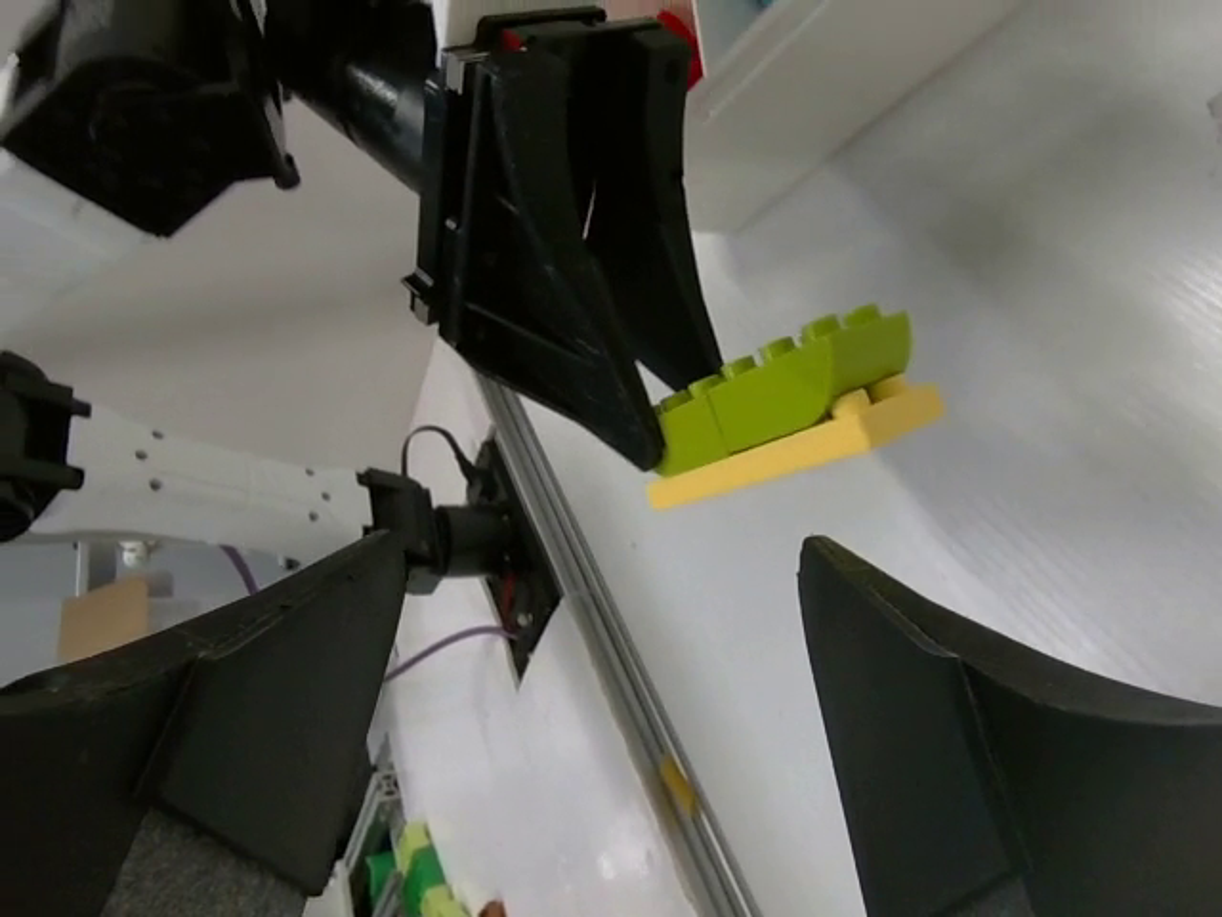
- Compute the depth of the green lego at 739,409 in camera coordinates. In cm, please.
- Roughly 19.8 centimeters.
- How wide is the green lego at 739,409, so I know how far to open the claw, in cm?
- 2.3 centimeters
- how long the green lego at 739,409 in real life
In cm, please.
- It measures roughly 7.7 centimeters.
